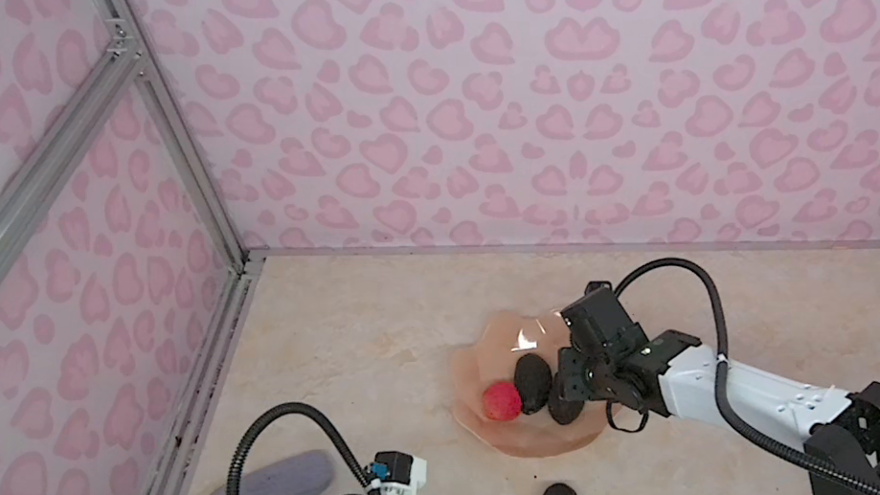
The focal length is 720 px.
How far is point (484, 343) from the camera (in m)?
1.047
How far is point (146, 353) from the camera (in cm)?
102.1
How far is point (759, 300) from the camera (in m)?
1.167
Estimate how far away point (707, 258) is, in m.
1.220
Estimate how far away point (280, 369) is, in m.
1.086
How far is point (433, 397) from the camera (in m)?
1.046
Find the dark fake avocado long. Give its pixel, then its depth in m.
(533, 377), 1.025 m
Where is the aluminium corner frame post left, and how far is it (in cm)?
(206, 175), 113.2 cm
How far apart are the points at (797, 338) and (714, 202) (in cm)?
26.5
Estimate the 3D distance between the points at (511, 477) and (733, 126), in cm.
61.5
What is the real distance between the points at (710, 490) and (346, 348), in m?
0.581
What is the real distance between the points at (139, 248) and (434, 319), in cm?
42.8
